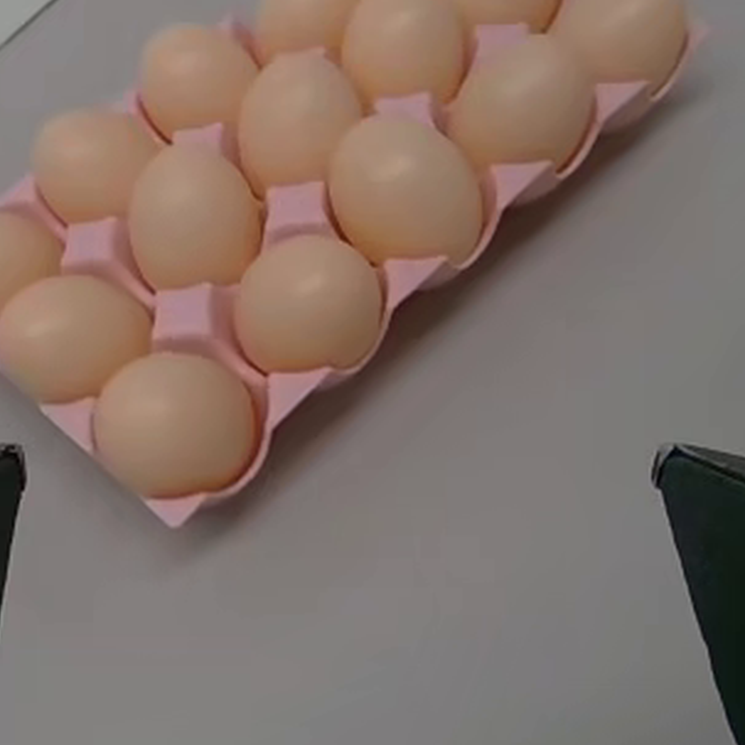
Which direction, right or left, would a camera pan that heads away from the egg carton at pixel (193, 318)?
Right
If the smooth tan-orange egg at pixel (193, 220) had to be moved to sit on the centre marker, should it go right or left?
Right
